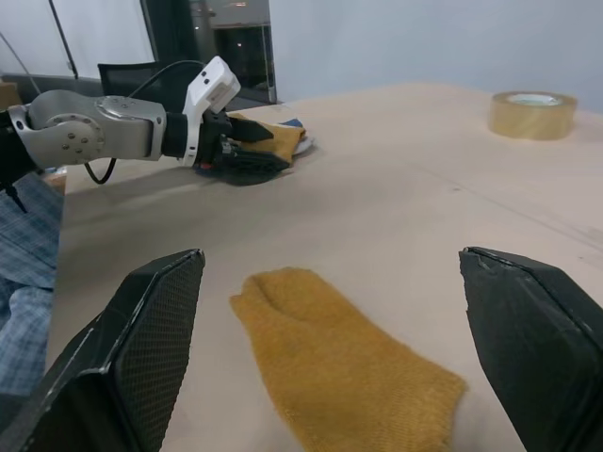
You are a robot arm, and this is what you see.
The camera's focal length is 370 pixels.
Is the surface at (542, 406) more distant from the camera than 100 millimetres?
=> No.
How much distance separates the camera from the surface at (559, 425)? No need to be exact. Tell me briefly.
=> Around 62 millimetres.
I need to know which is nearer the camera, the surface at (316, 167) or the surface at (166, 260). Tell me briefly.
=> The surface at (166, 260) is closer to the camera.
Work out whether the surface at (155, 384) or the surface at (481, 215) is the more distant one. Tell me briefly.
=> The surface at (481, 215) sits farther back.
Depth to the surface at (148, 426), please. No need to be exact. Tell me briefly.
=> Estimated at 65 millimetres.
